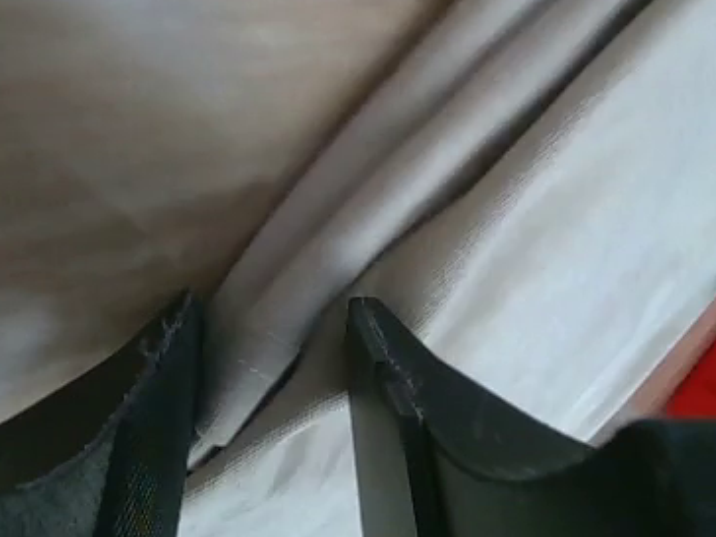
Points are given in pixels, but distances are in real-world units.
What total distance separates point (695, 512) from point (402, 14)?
0.379ft

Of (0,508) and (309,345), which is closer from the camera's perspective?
(0,508)

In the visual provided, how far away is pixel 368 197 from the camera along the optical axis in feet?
0.476

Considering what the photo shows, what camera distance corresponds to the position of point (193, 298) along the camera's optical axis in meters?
0.142

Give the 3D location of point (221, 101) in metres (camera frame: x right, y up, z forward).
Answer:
(-0.022, 0.027, 0.121)

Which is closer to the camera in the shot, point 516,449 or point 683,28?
point 516,449

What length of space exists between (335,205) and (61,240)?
5.2cm

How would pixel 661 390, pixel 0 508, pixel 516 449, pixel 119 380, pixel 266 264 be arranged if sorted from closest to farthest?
pixel 0 508 < pixel 516 449 < pixel 119 380 < pixel 266 264 < pixel 661 390

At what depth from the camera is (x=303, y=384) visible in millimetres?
157

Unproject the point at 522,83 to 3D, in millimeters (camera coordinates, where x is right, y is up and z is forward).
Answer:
(31, 35, 148)

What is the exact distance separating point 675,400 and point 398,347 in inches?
21.17

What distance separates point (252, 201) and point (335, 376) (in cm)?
4.0

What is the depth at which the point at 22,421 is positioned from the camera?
83mm

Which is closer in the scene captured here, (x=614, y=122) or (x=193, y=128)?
(x=193, y=128)

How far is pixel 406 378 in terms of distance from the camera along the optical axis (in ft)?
0.331

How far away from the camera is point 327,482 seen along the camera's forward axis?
0.639 feet

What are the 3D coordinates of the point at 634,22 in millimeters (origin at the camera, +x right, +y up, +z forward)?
(56, 51, 160)

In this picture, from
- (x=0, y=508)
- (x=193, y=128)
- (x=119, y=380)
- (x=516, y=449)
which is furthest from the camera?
(x=193, y=128)

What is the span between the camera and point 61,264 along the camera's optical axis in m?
0.121

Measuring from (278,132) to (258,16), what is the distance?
0.024 metres

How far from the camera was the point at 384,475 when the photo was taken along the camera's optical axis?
0.097 metres

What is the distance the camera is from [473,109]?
145mm

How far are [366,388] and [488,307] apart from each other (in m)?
0.086
